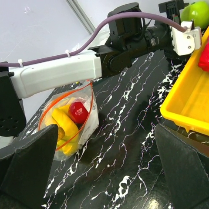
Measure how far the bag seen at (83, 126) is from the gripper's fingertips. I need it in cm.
About 29.2 cm

